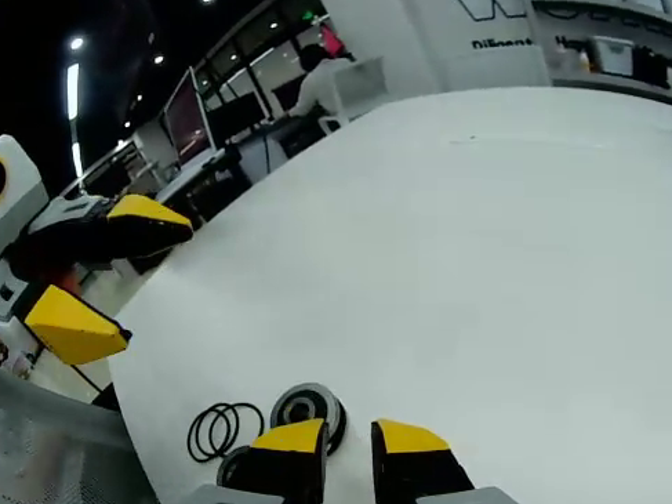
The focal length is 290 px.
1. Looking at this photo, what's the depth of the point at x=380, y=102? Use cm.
181.1 cm.
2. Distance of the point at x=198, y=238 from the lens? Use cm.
The depth is 54.7 cm.
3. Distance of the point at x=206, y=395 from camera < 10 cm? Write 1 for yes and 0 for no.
0
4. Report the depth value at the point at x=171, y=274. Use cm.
The point at x=171, y=274 sits about 45.5 cm away.
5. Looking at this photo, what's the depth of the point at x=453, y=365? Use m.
The point at x=453, y=365 sits about 0.148 m away.
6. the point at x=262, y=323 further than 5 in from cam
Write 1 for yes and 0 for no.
1
